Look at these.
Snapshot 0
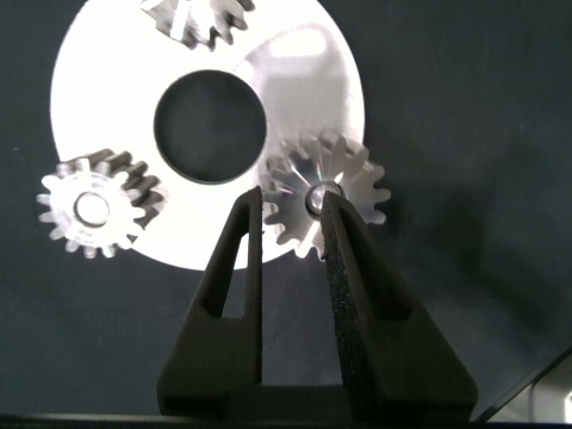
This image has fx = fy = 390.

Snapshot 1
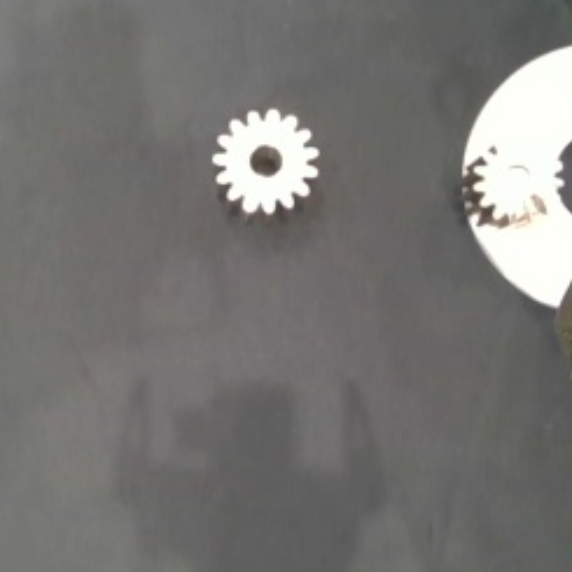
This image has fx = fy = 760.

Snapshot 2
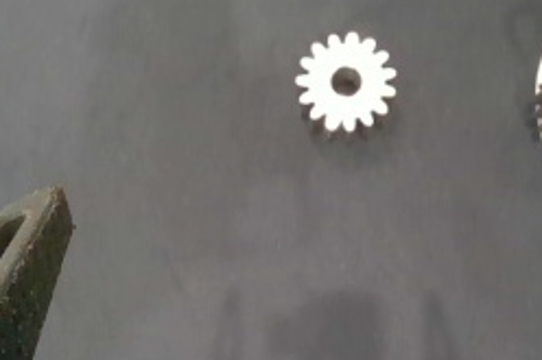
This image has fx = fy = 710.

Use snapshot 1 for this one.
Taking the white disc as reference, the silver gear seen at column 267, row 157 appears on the left side in the photo.
